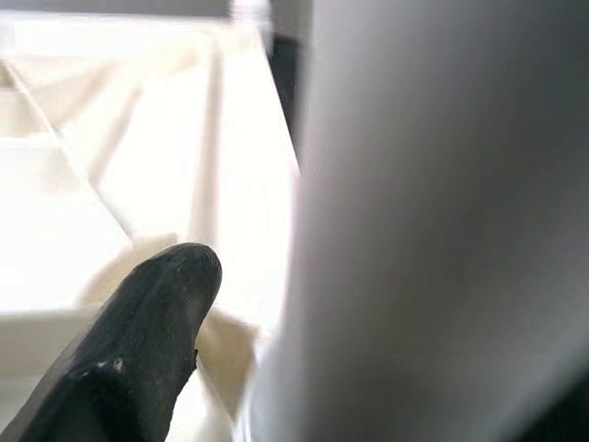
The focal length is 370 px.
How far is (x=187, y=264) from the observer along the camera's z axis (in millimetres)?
84

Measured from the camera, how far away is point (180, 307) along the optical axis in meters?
0.074

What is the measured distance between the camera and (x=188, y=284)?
3.13 inches

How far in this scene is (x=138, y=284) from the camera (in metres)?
0.069

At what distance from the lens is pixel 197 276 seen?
8.6 cm

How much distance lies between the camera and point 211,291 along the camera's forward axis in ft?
0.303

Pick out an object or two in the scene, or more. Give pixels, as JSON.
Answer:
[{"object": "leg", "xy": [441, 230]}]

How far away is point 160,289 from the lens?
7.0cm

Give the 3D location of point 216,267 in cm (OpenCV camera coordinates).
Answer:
(-2.0, 1.3, 9.7)

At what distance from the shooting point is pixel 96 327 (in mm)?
68

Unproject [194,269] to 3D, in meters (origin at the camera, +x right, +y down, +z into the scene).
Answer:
(-0.023, 0.012, 0.086)
